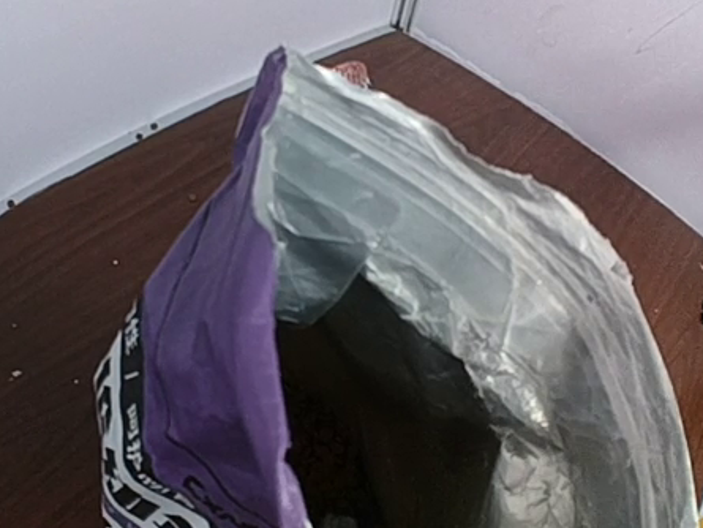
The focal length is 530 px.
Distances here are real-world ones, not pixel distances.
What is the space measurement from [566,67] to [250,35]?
473mm

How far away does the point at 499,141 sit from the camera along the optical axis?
0.69 m

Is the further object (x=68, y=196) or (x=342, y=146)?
(x=68, y=196)

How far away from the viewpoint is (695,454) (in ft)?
1.45

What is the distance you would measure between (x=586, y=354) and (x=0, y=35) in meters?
0.51

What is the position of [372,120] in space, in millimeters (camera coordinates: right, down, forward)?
(5, -36, 130)

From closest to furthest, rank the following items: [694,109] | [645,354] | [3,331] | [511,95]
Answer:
[645,354] < [3,331] < [694,109] < [511,95]

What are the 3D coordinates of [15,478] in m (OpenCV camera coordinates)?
(-0.249, 0.161, 0.320)

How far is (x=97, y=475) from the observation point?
13.33 inches

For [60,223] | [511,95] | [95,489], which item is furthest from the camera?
[511,95]

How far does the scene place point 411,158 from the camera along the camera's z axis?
0.13 meters

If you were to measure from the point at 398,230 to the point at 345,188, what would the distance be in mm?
17

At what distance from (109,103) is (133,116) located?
0.139 feet

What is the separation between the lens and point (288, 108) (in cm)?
12.9

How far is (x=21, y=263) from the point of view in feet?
1.43

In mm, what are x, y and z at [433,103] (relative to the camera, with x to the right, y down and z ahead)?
(116, -222, 713)

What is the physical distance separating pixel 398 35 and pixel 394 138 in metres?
0.78

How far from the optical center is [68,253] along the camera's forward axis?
0.45m

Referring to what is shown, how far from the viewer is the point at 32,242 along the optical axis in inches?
17.77

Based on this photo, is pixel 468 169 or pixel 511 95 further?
pixel 511 95

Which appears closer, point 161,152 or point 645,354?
point 645,354

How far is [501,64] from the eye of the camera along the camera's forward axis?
2.667 feet

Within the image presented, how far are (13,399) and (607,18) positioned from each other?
84.2 centimetres
